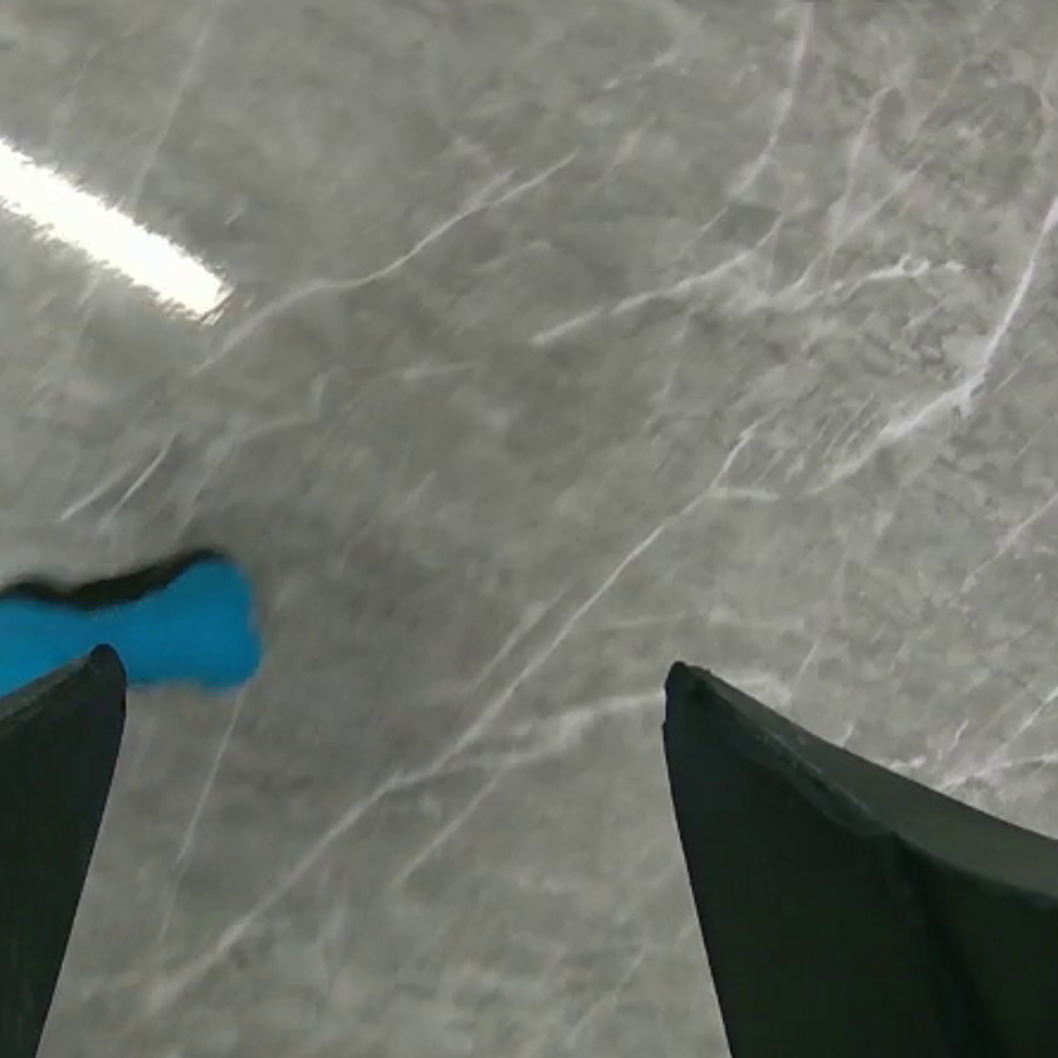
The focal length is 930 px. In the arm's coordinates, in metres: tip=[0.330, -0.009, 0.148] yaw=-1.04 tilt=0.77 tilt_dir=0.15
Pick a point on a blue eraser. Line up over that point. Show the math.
Blue eraser: at (177, 616)
Where the gripper would land: (256, 548)
Gap right in the picture ≈ -0.025 m
Gap up in the picture ≈ -0.014 m
Picture right, in the arm's axes = (cos(yaw), sin(yaw)) = (cos(-1.04), sin(-1.04)) = (0.506, -0.862)
Picture up, in the arm's axes = (-sin(yaw), cos(yaw)) = (0.862, 0.506)
Move = gap right × picture right + gap up × picture up = -0.025 × (0.506, -0.862) + (-0.014) × (0.862, 0.506) = (-0.025, 0.014) m
Target = tip + move = (0.330, -0.009) + (-0.025, 0.014) = (0.305, 0.005) m
Distance to move = √((-0.025)² + 0.014²) = 0.029 m
Lined up to begin with (within 0.02 m)? 0.029 ≥ 0.02, so no
